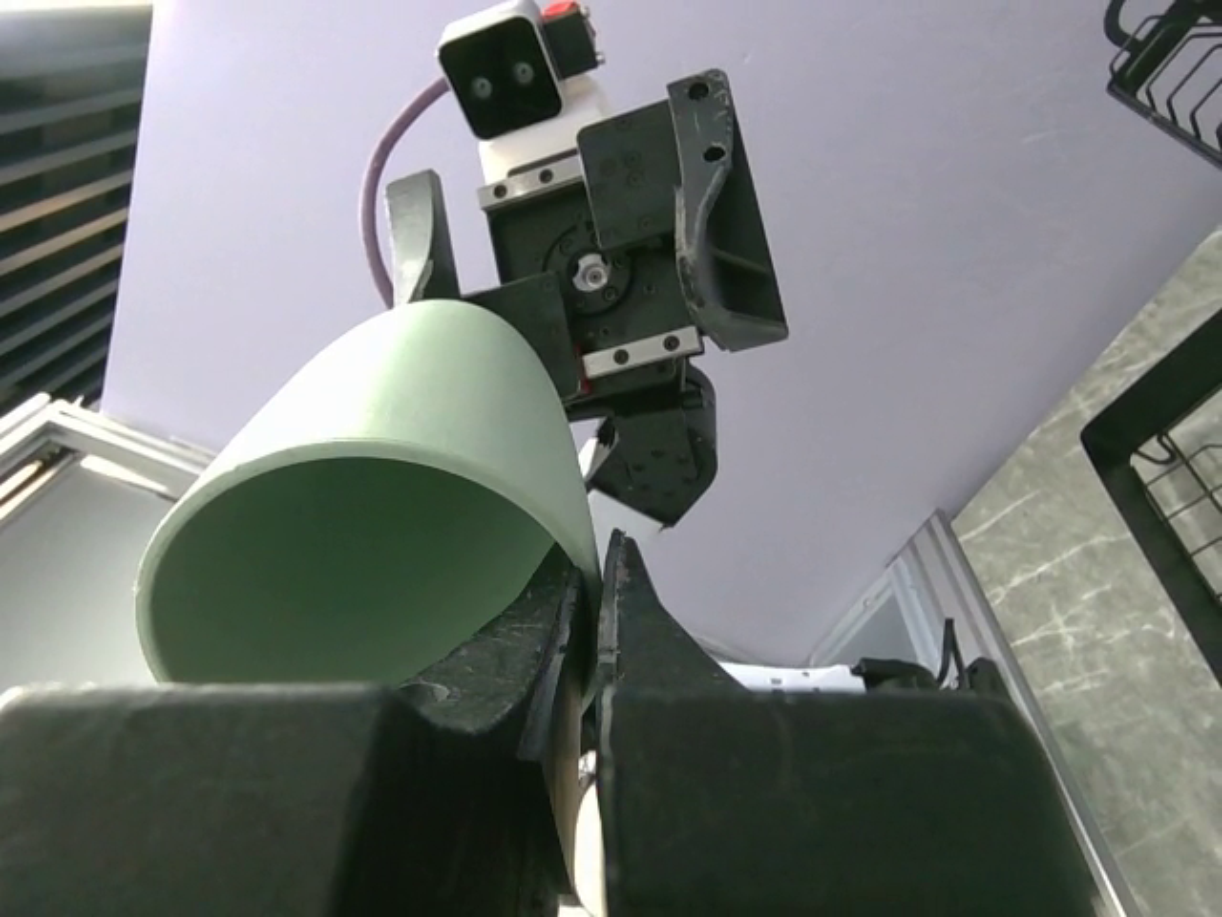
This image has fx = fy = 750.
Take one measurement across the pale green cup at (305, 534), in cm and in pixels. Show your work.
Actual span ≈ 7.9 cm
Edge pixels: (138, 607), (565, 421)
Apparent span = √((565 − 138)² + (607 − 421)²) = 466 px
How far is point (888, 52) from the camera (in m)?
0.580
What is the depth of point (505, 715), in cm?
6.2
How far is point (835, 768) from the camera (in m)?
0.031
